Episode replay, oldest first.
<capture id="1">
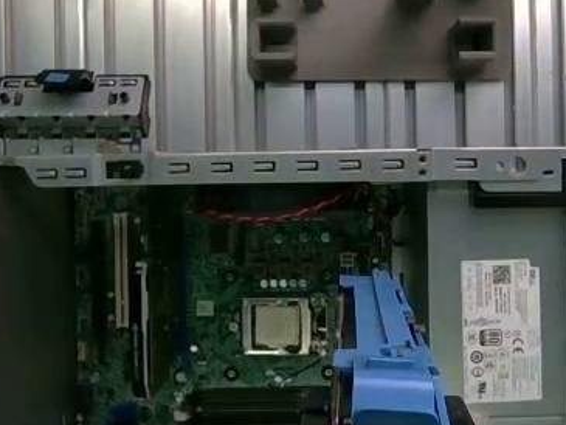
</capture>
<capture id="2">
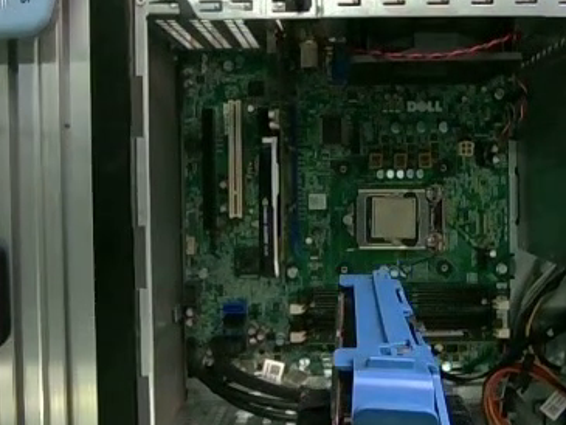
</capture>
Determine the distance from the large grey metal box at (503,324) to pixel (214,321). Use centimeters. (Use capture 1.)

23.3 cm.

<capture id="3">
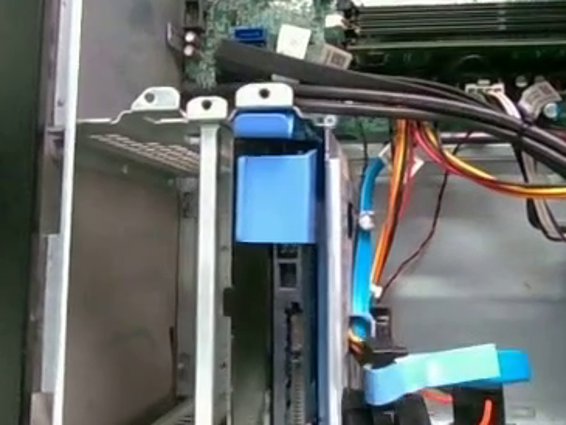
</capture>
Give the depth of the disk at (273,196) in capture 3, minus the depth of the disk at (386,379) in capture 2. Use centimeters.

5.6 cm.

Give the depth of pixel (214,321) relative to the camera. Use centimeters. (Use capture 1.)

48.2 cm.

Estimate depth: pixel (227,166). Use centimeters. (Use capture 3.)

19.7 cm.

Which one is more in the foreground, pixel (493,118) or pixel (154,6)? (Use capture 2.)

Pixel (154,6).

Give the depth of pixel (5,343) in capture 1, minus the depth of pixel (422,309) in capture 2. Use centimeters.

-8.9 cm.

